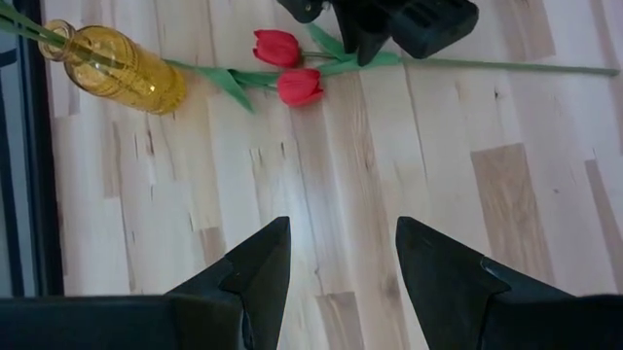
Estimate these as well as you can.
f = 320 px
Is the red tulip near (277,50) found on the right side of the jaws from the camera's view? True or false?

false

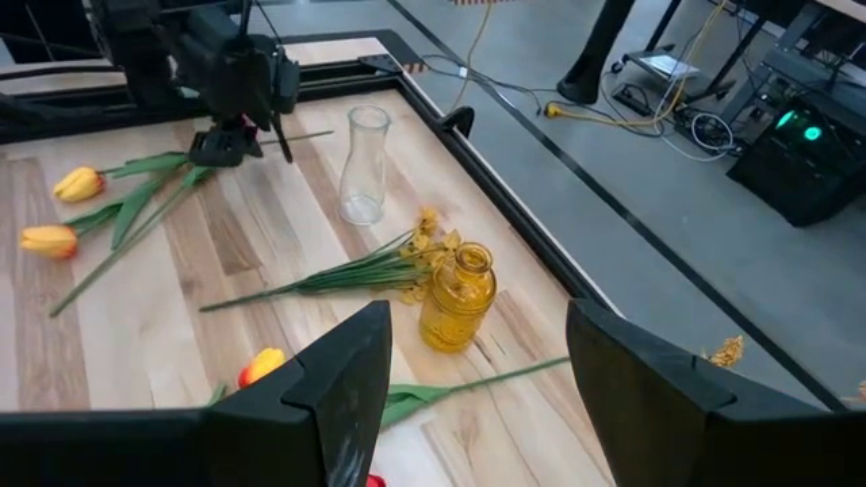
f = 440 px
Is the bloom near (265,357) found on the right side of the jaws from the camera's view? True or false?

false

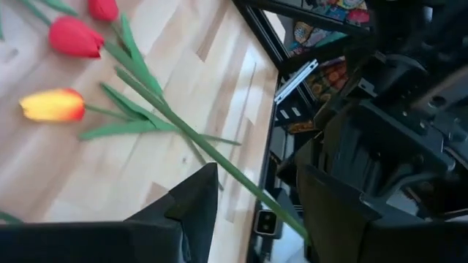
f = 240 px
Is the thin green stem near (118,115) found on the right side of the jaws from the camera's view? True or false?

false

